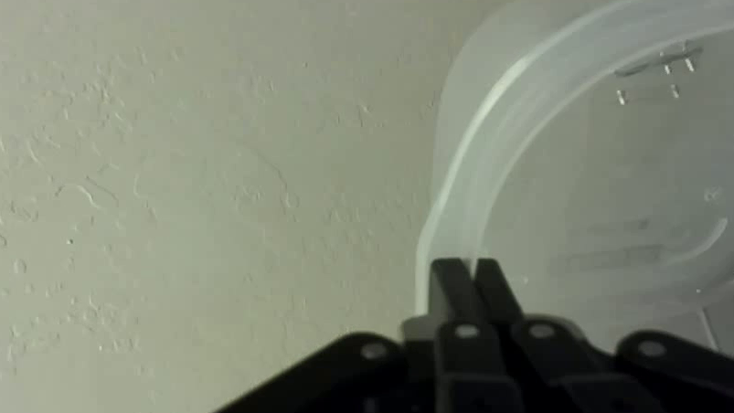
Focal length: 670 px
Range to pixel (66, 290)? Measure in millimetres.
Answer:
388 millimetres
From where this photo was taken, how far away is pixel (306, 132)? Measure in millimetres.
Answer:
476 millimetres
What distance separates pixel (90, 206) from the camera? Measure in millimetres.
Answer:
404 millimetres
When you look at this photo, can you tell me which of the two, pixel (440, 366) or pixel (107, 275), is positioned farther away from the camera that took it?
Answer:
Pixel (107, 275)
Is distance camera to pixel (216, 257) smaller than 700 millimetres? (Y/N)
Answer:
Y
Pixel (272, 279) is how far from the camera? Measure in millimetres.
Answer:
442 millimetres
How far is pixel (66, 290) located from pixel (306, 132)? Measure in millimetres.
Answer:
190 millimetres
